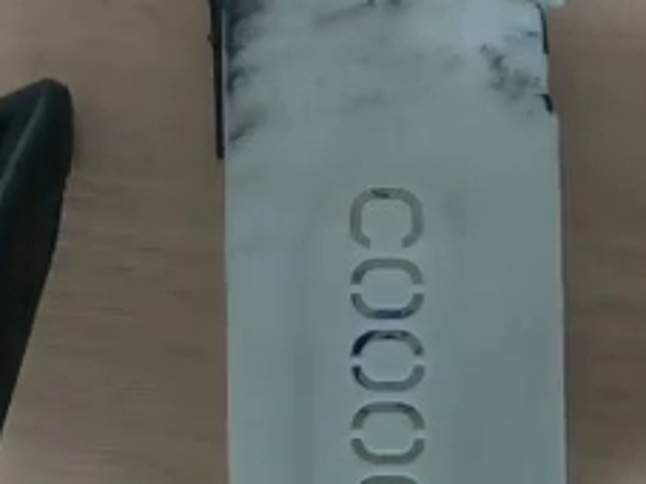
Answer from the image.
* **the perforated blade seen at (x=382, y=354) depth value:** 4.7 in
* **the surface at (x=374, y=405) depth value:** 4.7 in
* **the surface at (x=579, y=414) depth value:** 5.1 in
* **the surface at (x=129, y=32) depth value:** 5.3 in
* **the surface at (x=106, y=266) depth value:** 5.2 in
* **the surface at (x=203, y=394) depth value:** 5.2 in
